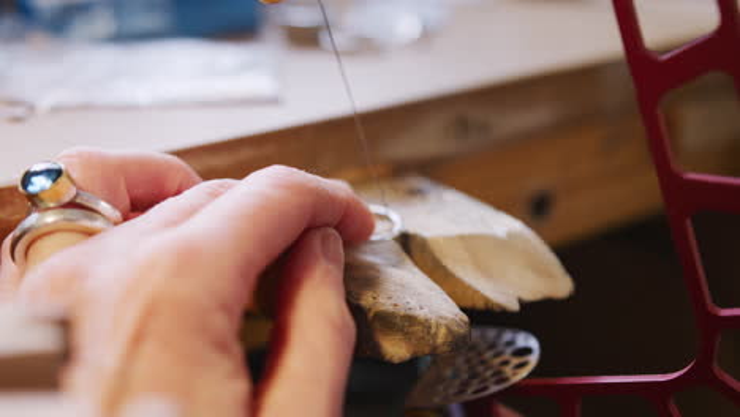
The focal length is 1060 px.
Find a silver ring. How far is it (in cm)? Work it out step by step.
Pixel: (60, 191)
Edges: (22, 176), (122, 218)
Size in pixels = √((122 − 22)² + (218 − 176)²) = 108 px
Actual size ≈ 2.4 cm
Distance = focal length × actual size ÷ size in pixels = 1060 × 2.4 ÷ 108 = 23.6 cm
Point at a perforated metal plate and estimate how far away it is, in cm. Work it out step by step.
Pixel: (476, 368)
Edges: (407, 400), (536, 340)
Size in pixels = √((536 − 407)² + (400 − 340)²) = 142 px
Actual size ≈ 4.2 cm
Distance = focal length × actual size ÷ size in pixels = 1060 × 4.2 ÷ 142 = 31.4 cm
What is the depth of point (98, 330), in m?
0.206
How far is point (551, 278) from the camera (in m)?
0.301
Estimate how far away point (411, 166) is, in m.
0.398
